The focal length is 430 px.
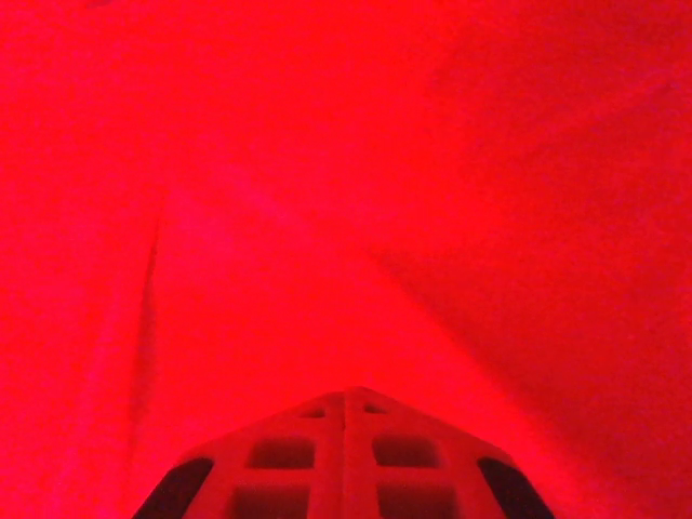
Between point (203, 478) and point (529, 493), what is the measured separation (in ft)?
0.146

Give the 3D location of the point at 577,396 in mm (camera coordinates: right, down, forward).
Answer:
(67, 40, 122)

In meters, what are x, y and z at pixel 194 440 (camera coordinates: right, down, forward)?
(-0.050, 0.061, 0.141)

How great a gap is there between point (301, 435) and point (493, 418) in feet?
0.250

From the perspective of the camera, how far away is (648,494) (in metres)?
0.107

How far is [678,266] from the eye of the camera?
0.414 ft

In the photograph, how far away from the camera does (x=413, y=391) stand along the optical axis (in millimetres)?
132

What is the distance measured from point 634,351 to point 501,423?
4.3 cm

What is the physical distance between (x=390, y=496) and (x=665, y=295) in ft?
0.366

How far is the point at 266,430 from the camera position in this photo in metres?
0.073

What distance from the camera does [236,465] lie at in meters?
0.063

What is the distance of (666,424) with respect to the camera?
112 mm

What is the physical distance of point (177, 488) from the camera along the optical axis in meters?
0.057

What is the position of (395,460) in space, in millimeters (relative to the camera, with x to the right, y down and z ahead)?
(9, 35, 73)

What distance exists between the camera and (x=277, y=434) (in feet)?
0.238

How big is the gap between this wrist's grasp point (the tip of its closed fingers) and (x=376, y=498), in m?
0.038

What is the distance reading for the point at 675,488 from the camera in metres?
0.106

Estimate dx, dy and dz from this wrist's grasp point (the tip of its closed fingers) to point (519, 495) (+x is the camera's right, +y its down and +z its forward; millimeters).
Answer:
(22, -2, -38)
